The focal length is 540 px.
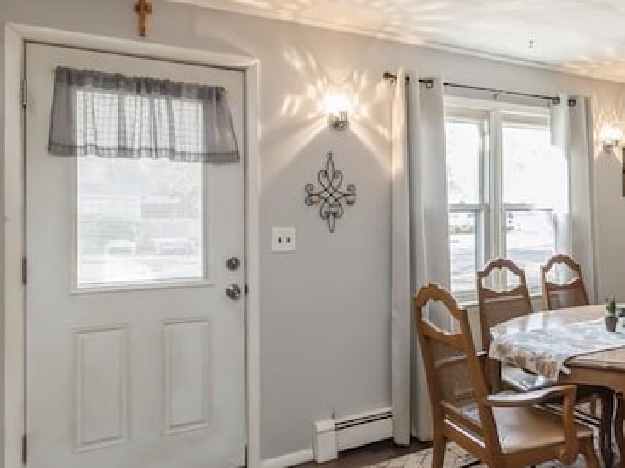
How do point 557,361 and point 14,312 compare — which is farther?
point 14,312

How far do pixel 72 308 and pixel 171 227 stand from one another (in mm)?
548

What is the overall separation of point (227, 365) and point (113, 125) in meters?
1.28

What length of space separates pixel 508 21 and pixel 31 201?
252cm

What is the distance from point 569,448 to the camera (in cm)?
192

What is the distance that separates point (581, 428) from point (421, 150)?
5.68ft

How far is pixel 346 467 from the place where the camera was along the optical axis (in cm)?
289

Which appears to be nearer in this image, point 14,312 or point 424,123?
point 14,312

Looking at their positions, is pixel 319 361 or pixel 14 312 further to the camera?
pixel 319 361

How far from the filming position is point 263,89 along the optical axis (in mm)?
2866

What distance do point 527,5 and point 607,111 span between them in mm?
1833

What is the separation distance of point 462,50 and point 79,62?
2.18 meters

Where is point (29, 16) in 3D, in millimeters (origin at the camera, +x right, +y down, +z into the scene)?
(-1178, -928, 2472)

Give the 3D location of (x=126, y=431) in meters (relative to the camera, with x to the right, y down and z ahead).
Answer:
(-0.84, 0.91, 2.70)

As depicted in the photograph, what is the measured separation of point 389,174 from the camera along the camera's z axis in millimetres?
3169

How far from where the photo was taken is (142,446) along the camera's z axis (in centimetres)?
273

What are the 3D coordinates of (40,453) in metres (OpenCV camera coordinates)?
(-1.16, 0.95, 2.58)

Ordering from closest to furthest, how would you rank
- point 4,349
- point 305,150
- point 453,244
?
point 4,349 < point 305,150 < point 453,244

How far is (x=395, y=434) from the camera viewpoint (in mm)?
3098

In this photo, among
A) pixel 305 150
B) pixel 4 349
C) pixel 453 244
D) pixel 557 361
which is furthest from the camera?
pixel 453 244

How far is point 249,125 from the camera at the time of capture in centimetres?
285

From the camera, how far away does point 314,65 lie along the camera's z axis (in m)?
2.98

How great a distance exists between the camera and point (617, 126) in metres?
4.01
